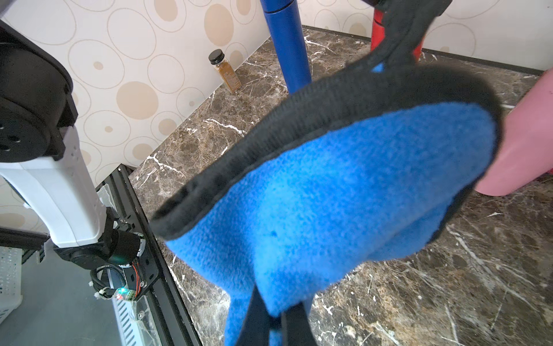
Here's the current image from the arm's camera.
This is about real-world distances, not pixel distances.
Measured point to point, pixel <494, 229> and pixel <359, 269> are 18.9 centimeters apart.
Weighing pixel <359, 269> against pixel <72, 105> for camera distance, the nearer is pixel <72, 105>.
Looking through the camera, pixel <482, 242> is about 26.7 centimeters away.
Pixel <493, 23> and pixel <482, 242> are 39.2 centimeters apart.
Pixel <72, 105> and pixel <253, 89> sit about 42.9 centimeters from each other.
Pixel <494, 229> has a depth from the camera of 26.8 centimeters.
